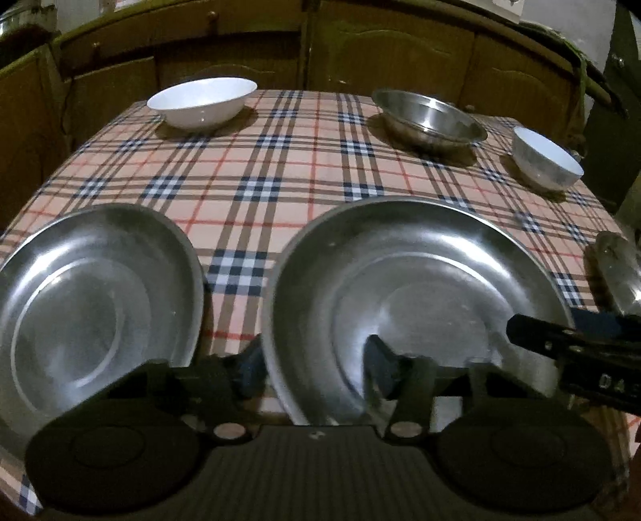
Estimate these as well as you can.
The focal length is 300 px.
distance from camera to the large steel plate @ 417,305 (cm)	19.1
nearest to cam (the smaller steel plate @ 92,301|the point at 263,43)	smaller steel plate @ 92,301
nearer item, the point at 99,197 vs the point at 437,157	point at 99,197
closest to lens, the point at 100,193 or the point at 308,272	point at 308,272
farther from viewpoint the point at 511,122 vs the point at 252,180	point at 511,122
